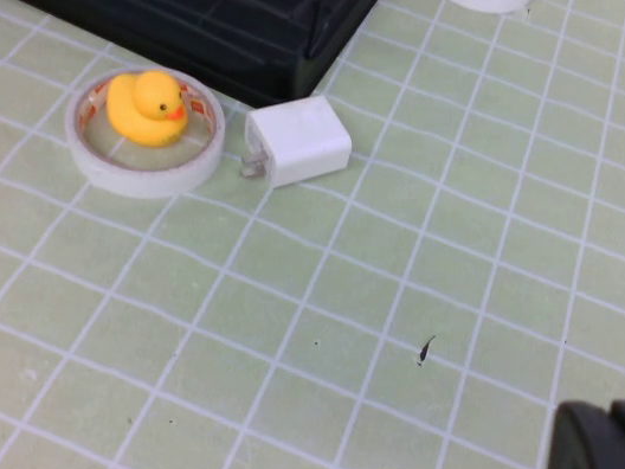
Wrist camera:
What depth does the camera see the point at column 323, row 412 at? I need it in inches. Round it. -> 15 in
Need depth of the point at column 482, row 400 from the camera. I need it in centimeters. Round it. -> 39 cm
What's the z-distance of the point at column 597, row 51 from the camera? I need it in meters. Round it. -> 0.57 m
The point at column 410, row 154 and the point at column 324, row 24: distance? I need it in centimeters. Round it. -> 10 cm
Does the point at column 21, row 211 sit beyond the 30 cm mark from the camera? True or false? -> True
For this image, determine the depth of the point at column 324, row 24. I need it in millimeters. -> 487 mm
